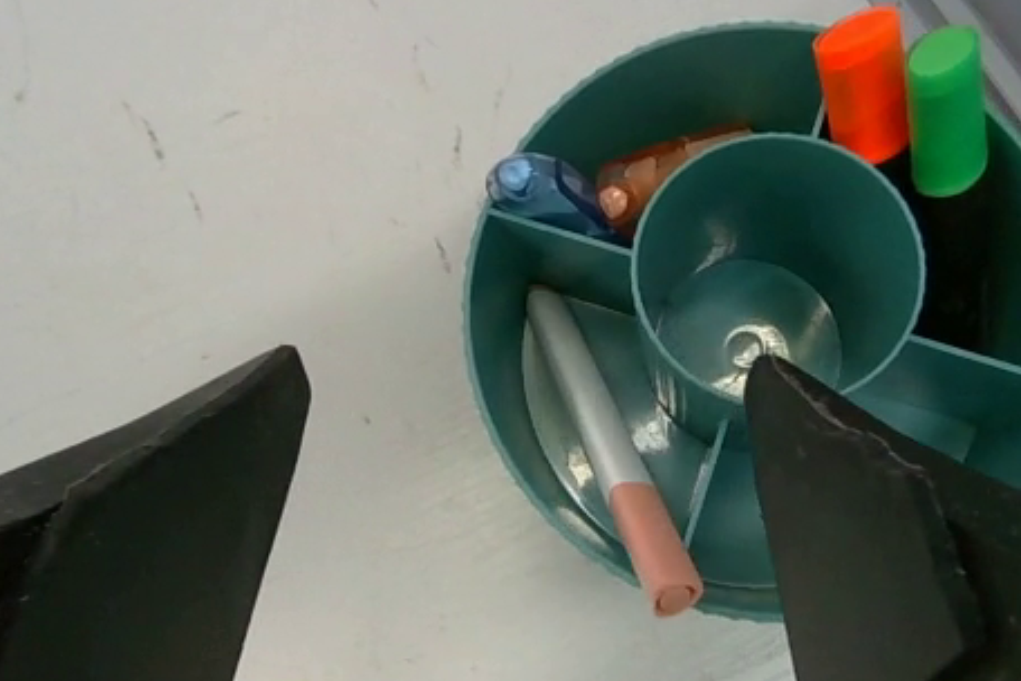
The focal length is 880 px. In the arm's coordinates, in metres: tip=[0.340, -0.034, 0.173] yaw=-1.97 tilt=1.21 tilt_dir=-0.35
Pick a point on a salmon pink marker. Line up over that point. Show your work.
Salmon pink marker: pixel (661, 563)
Spot straight below the gripper: (581, 441)
Gap right in the picture ~ 0.021 m
Gap up in the picture ~ -0.029 m
Picture right, in the arm's axes = (cos(yaw), sin(yaw)) = (cos(-1.97), sin(-1.97)) = (-0.389, -0.921)
Picture up, in the arm's axes = (-sin(yaw), cos(yaw)) = (0.921, -0.389)
Move = gap right * picture right + gap up * picture up = 0.021 * (-0.389, -0.921) + (-0.029) * (0.921, -0.389) = (-0.035, -0.008) m
New position = tip + move = (0.340, -0.034) + (-0.035, -0.008) = (0.305, -0.042) m
Length of the move = sqrt((-0.035)**2 + (-0.008)**2) = 0.036 m
Lined up before moving (within 0.02 m)? 0.036 >= 0.02, so no
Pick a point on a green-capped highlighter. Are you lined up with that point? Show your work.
Green-capped highlighter: pixel (945, 108)
Spot straight below the gripper: (581, 441)
Gap right in the picture ~ 0.087 m
Gap up in the picture ~ 0.066 m
Picture right, in the arm's axes = (cos(yaw), sin(yaw)) = (cos(-1.97), sin(-1.97)) = (-0.389, -0.921)
Picture up, in the arm's axes = (-sin(yaw), cos(yaw)) = (0.921, -0.389)
Move = gap right * picture right + gap up * picture up = 0.087 * (-0.389, -0.921) + 0.066 * (0.921, -0.389) = (0.027, -0.106) m
New position = tip + move = (0.340, -0.034) + (0.027, -0.106) = (0.367, -0.140) m
Length of the move = sqrt(0.027**2 + (-0.106)**2) = 0.109 m
Lined up (within 0.02 m)? 0.109 >= 0.02, so no
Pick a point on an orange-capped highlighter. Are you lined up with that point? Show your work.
Orange-capped highlighter: pixel (860, 52)
Spot straight below the gripper: (581, 441)
Gap right in the picture ~ 0.071 m
Gap up in the picture ~ 0.083 m
Picture right, in the arm's axes = (cos(yaw), sin(yaw)) = (cos(-1.97), sin(-1.97)) = (-0.389, -0.921)
Picture up, in the arm's axes = (-sin(yaw), cos(yaw)) = (0.921, -0.389)
Move = gap right * picture right + gap up * picture up = 0.071 * (-0.389, -0.921) + 0.083 * (0.921, -0.389) = (0.049, -0.098) m
New position = tip + move = (0.340, -0.034) + (0.049, -0.098) = (0.389, -0.132) m
Length of the move = sqrt(0.049**2 + (-0.098)**2) = 0.110 m
Lined up (within 0.02 m)? 0.110 >= 0.02, so no
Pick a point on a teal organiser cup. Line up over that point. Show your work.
Teal organiser cup: pixel (775, 245)
Spot straight below the gripper: (581, 441)
Gap right in the picture ~ 0.055 m
Gap up in the picture ~ 0.059 m
Picture right, in the arm's axes = (cos(yaw), sin(yaw)) = (cos(-1.97), sin(-1.97)) = (-0.389, -0.921)
Picture up, in the arm's axes = (-sin(yaw), cos(yaw)) = (0.921, -0.389)
Move = gap right * picture right + gap up * picture up = 0.055 * (-0.389, -0.921) + 0.059 * (0.921, -0.389) = (0.033, -0.074) m
New position = tip + move = (0.340, -0.034) + (0.033, -0.074) = (0.373, -0.108) m
Length of the move = sqrt(0.033**2 + (-0.074)**2) = 0.081 m
Lined up before moving (within 0.02 m)? 0.081 >= 0.02, so no
